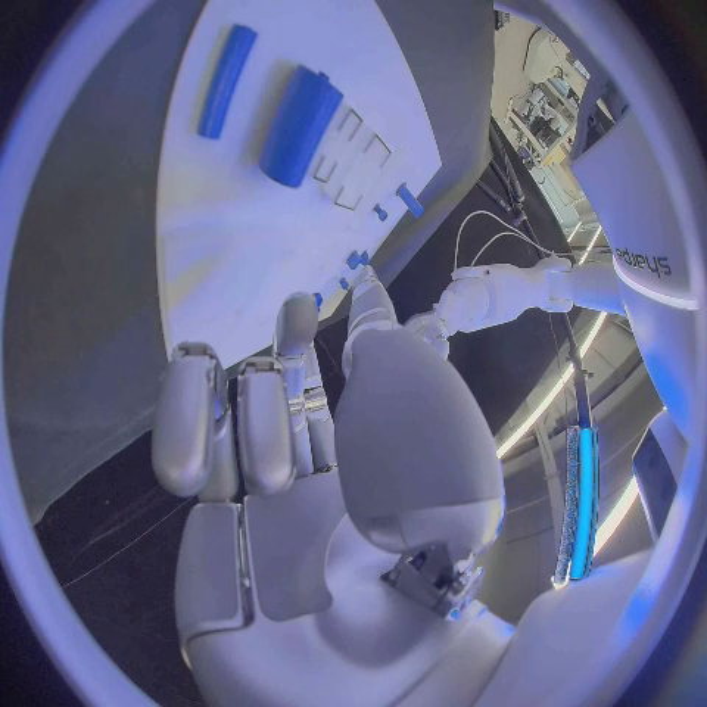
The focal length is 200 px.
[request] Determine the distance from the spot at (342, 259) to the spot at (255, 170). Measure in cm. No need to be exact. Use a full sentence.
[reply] The direct distance between the spot at (342, 259) and the spot at (255, 170) works out to 22 centimetres.
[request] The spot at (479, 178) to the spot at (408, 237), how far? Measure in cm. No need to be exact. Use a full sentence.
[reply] The distance separating the spot at (479, 178) and the spot at (408, 237) is roughly 42 centimetres.
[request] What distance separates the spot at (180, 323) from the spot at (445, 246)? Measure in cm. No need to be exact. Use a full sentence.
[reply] The spot at (180, 323) and the spot at (445, 246) are 82 centimetres apart.
